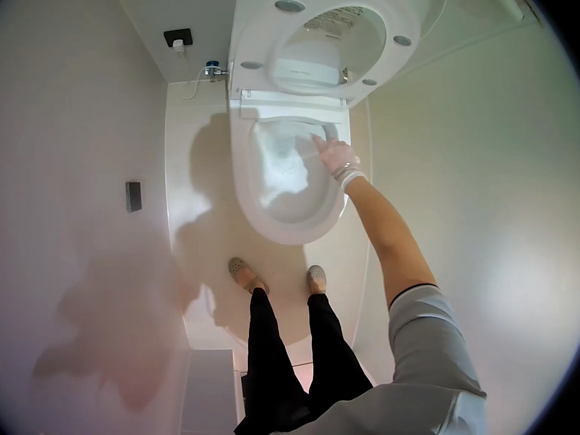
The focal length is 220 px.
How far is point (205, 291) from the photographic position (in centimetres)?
102.9

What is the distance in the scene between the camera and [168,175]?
901 mm

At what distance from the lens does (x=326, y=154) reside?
52.0cm

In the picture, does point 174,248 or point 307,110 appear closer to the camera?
point 307,110

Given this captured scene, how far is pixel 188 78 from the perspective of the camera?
2.693ft

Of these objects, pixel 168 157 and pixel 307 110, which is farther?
pixel 168 157

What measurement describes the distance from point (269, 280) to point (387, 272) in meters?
0.871

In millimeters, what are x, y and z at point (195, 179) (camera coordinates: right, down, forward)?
(-422, -171, 931)

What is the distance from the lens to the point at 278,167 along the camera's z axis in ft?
2.634

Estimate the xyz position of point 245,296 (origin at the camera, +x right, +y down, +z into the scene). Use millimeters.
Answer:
(-219, 398, 1061)

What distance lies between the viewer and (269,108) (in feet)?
1.855

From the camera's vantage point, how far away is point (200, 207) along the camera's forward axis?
3.134 feet

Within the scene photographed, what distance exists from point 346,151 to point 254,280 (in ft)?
2.513

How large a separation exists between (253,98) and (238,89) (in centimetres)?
5.7

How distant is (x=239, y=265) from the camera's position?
102.8 cm

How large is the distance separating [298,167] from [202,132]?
476 millimetres

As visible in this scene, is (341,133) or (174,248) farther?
(174,248)

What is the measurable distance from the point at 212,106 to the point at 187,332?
1.220 meters

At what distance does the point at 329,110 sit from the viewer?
2.016 ft

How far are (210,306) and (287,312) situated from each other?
42.7 cm

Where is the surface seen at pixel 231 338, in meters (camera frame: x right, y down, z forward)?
(-0.317, 0.702, 1.114)
